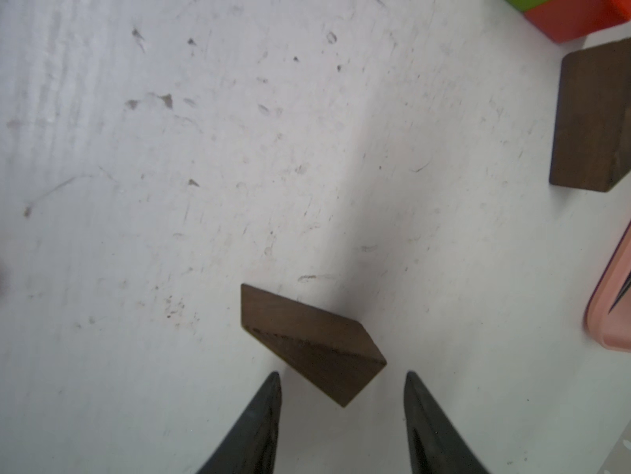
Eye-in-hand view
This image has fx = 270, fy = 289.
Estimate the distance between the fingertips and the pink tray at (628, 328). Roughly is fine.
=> approximately 30cm
